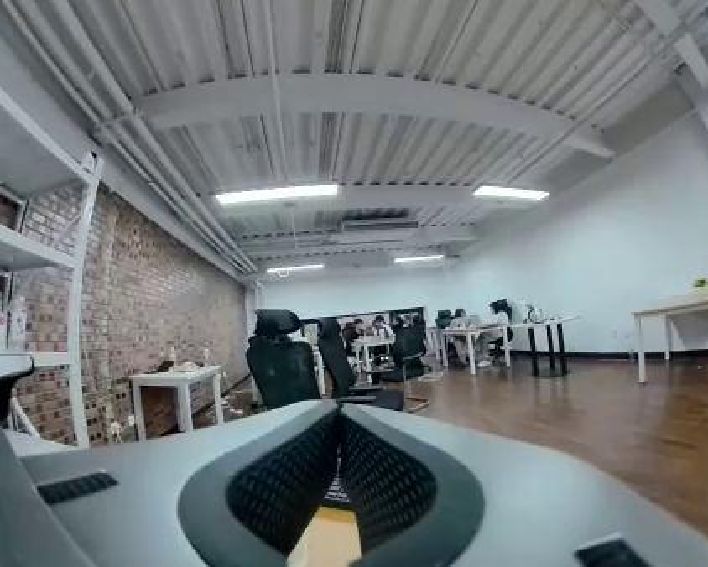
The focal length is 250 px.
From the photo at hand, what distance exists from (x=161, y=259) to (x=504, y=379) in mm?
4573

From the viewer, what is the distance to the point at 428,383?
364.2 cm

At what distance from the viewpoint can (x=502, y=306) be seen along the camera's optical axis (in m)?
4.473

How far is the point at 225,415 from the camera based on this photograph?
2858mm

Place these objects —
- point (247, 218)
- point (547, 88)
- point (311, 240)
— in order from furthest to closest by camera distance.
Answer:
point (311, 240) > point (247, 218) > point (547, 88)

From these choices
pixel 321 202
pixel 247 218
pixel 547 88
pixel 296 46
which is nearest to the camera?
pixel 296 46

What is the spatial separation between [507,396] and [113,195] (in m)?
4.374

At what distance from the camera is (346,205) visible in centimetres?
325.2

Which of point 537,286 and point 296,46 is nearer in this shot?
point 296,46

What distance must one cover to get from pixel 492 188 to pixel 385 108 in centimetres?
163.9

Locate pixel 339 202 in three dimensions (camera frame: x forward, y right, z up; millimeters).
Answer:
(3236, -185, 1074)

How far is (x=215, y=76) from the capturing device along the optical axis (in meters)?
1.402

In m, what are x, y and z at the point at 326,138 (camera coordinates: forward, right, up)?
(2.346, -0.272, 1.474)

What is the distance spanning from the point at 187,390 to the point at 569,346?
16.263 ft

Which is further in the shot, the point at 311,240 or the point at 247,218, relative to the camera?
the point at 311,240

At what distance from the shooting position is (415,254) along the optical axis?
5051mm

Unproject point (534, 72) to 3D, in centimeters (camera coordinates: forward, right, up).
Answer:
(157.7, 161.5, 184.2)

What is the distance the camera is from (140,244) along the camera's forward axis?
1.991 meters

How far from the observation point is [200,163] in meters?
2.327

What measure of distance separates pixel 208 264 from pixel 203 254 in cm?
34.3

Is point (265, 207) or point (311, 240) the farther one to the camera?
point (311, 240)

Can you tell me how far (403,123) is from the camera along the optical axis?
2.248m

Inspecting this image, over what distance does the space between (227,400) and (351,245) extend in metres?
3.488
